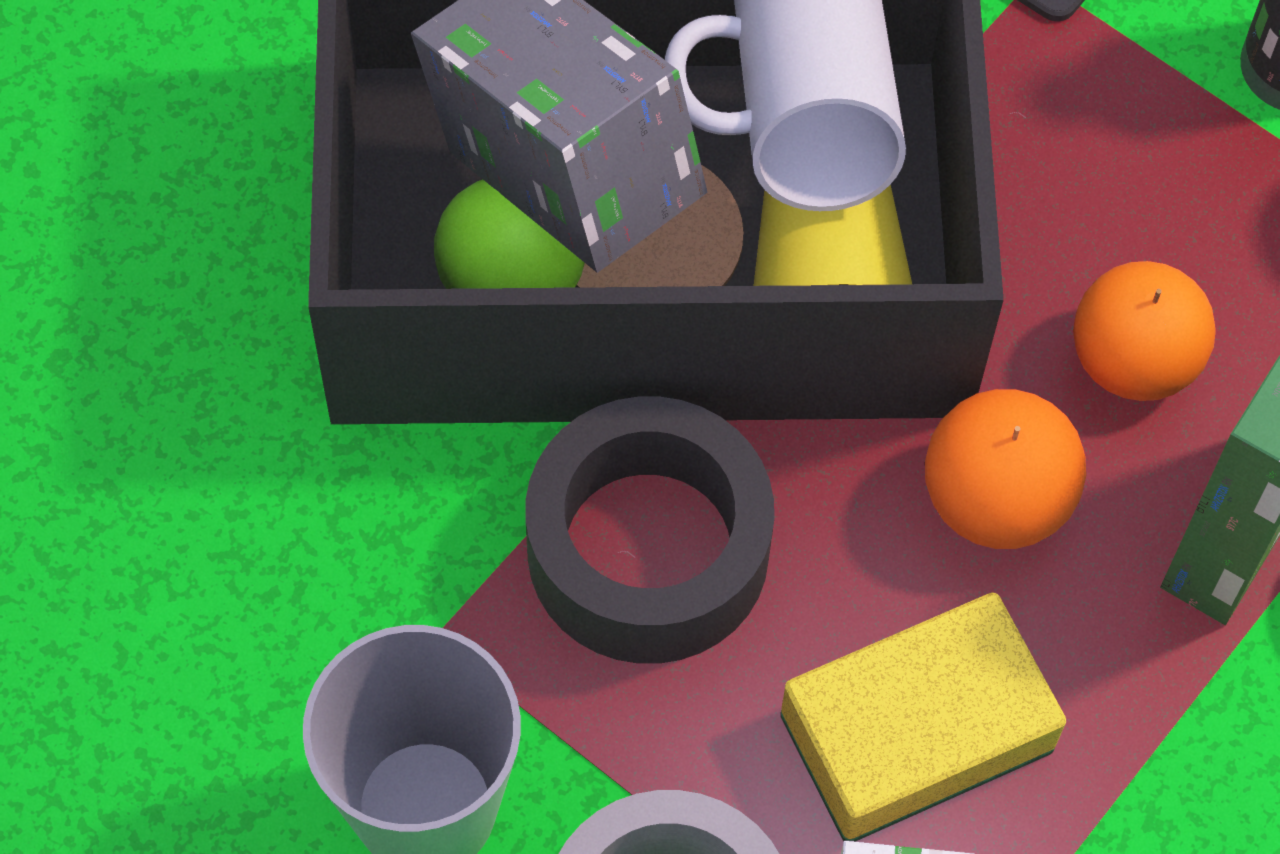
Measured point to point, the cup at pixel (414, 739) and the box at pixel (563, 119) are one foot apart.
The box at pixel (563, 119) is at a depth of four feet.
